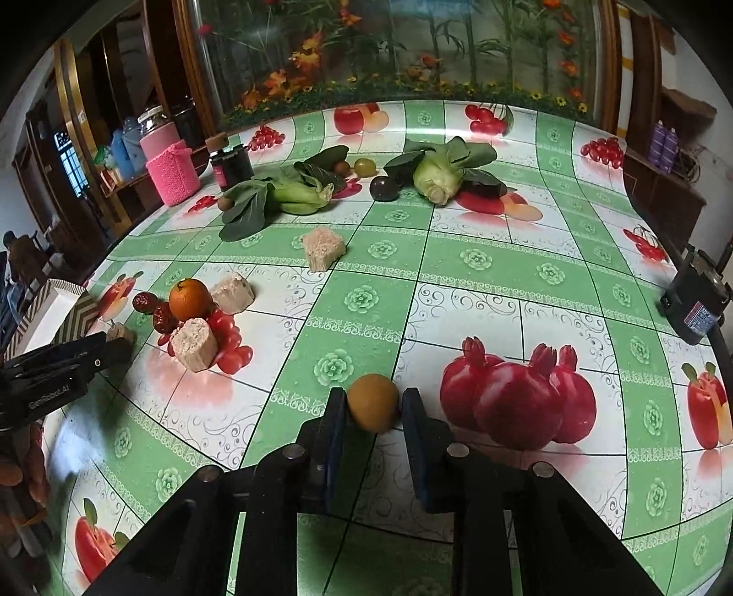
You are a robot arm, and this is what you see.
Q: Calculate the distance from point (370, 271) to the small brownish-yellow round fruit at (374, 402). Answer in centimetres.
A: 10.2 cm.
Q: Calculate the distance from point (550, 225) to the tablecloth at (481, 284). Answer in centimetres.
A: 12.3 cm.
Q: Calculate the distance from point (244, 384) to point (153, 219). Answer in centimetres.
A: 43.5 cm.
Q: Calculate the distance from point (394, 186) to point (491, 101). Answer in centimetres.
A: 98.9 cm.
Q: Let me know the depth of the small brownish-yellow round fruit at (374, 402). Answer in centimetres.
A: 11.1 cm.
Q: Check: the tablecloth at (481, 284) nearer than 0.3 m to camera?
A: Yes.
